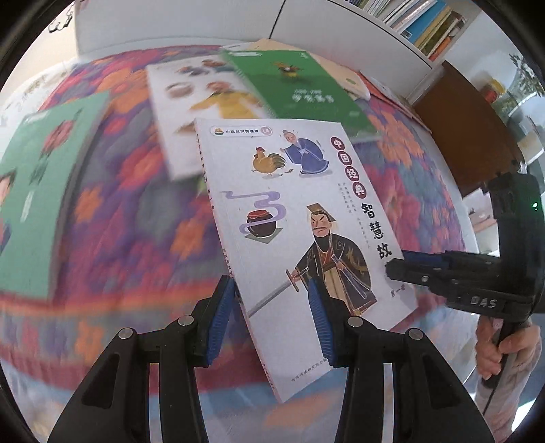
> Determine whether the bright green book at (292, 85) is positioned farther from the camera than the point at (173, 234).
Yes.
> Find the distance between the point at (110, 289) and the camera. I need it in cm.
~10.9 centimeters.
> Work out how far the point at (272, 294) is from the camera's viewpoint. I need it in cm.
~14.0 centimeters.
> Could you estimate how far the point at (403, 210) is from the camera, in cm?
~23.0 centimeters.
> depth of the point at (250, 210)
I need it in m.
~0.156 meters.
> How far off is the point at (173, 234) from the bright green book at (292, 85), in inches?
~9.5 inches.
